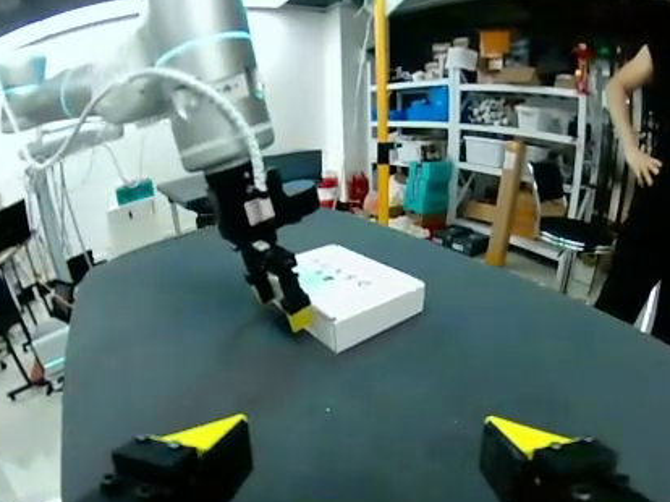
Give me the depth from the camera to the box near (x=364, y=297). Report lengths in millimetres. 395 millimetres
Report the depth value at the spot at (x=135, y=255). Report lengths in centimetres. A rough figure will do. 75 centimetres
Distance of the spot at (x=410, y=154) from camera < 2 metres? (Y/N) N
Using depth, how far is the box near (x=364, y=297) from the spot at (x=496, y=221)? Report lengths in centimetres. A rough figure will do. 226 centimetres
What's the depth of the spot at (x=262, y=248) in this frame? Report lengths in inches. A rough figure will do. 13 inches
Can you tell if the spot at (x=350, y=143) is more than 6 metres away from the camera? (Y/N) N
